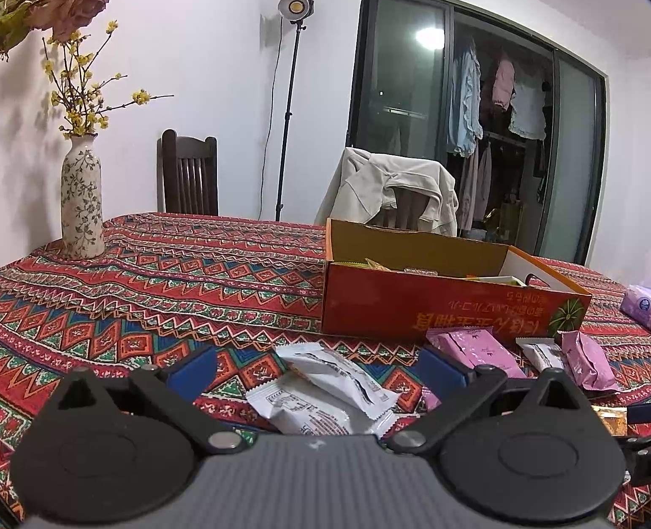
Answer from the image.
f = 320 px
camera distance point (507, 214) minus point (249, 9): 2.37 metres
point (333, 70) distance from lens: 1.72 metres
point (182, 150) depth value: 0.89 metres
